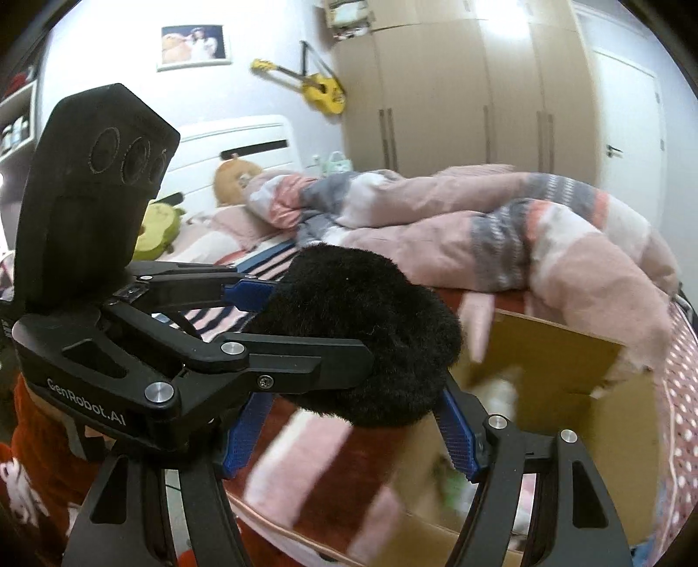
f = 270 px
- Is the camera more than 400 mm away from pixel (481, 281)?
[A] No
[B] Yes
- B
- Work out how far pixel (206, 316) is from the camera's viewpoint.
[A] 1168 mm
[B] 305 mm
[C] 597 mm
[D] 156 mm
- C
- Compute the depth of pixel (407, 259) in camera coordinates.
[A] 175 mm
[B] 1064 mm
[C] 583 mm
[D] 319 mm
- C
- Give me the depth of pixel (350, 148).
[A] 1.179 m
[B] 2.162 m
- B
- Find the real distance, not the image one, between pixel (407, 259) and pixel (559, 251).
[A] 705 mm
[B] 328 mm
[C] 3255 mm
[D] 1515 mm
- B
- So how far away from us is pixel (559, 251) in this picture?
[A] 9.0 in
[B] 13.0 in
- B
